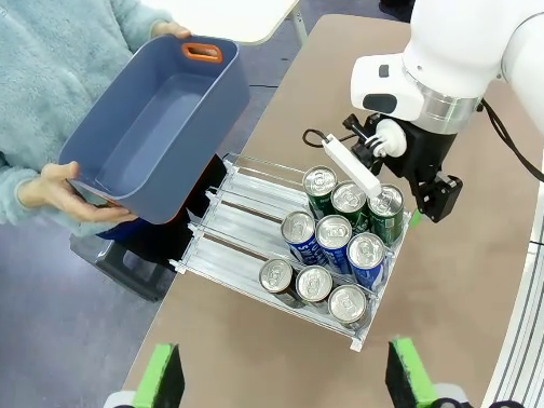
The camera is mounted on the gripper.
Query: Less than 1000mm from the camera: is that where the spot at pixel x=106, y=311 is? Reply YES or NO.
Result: NO
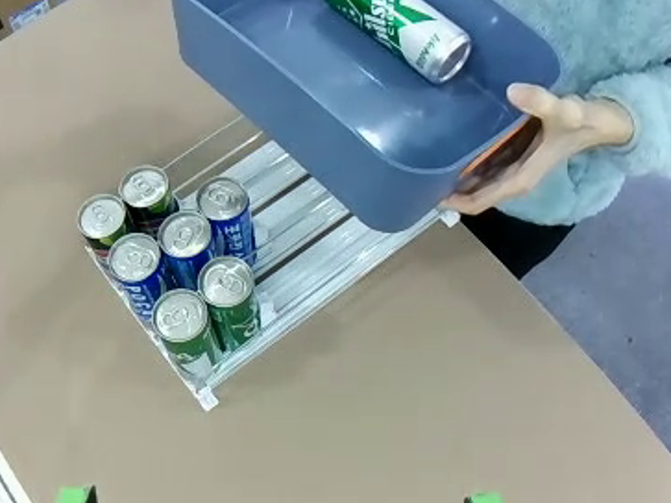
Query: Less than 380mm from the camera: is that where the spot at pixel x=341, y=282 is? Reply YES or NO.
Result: NO
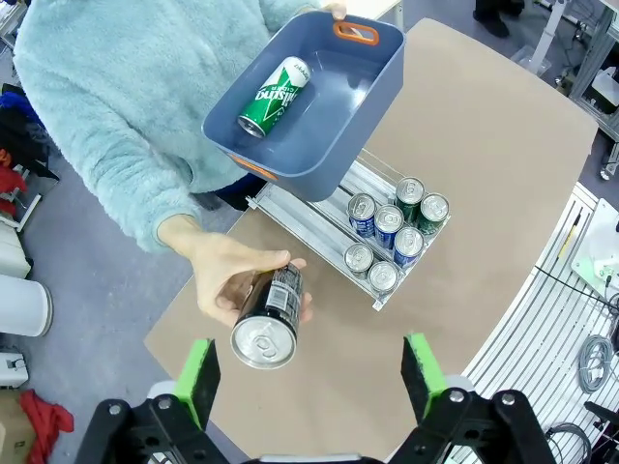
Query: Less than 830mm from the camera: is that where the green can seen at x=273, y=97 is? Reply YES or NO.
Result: YES
